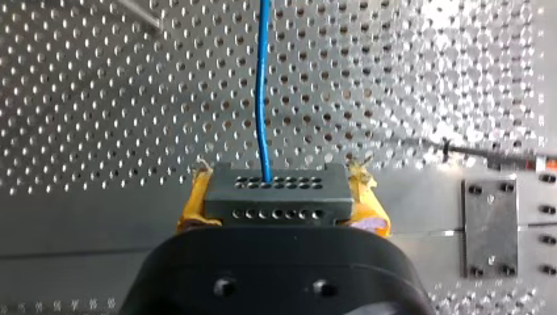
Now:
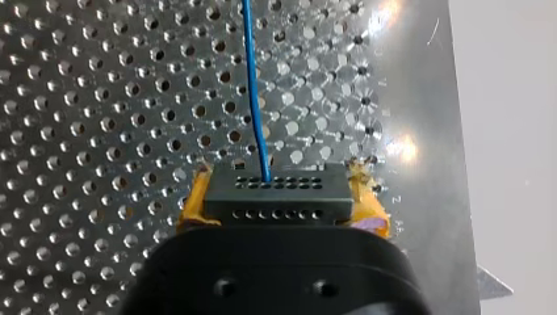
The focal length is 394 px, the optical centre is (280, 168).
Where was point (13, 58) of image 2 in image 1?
out of view
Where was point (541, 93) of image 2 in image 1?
out of view
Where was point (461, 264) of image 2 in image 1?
out of view
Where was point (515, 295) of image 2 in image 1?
out of view
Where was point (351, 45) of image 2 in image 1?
out of view
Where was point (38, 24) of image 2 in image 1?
out of view
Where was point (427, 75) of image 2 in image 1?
out of view
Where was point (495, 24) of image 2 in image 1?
out of view
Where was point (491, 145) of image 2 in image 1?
out of view
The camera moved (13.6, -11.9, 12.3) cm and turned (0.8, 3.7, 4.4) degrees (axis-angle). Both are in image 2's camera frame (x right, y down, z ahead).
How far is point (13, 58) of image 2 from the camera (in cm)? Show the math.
In image 1: out of view, so can't triangulate
Depth ~ 26.3 cm
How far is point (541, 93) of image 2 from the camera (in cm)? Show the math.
In image 1: out of view, so can't triangulate
Depth ~ 29.6 cm
